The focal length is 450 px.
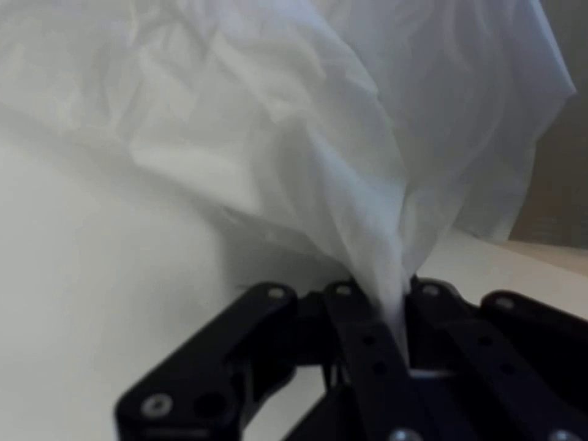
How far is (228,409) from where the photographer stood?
84mm

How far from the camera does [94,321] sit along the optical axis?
0.455 ft

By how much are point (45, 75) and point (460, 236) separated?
0.15 metres

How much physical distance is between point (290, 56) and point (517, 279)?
0.13 meters

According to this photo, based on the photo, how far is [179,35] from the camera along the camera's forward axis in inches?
5.54

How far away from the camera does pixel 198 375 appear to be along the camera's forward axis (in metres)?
0.09

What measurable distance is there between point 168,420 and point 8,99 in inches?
4.11

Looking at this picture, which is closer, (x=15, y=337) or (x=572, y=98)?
(x=15, y=337)

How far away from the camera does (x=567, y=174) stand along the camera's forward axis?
0.529ft

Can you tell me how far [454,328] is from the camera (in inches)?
3.95

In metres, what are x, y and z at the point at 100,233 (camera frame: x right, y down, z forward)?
(-0.060, 0.004, 0.138)

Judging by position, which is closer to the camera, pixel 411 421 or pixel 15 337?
pixel 411 421

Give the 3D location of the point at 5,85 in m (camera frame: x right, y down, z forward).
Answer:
(-0.083, -0.039, 0.129)

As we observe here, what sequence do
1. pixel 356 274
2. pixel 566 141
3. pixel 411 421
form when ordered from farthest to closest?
pixel 566 141 > pixel 356 274 > pixel 411 421

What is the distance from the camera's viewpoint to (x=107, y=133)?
137 millimetres

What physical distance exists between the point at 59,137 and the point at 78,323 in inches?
2.23

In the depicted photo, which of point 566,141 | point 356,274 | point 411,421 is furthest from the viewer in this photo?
point 566,141

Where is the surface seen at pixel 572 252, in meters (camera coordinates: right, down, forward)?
(0.098, 0.011, 0.158)

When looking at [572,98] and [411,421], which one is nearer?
[411,421]

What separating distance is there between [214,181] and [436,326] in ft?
0.26

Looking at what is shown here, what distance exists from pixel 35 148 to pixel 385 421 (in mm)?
120

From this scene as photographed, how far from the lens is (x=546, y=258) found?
181 mm

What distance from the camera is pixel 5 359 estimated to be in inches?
5.22
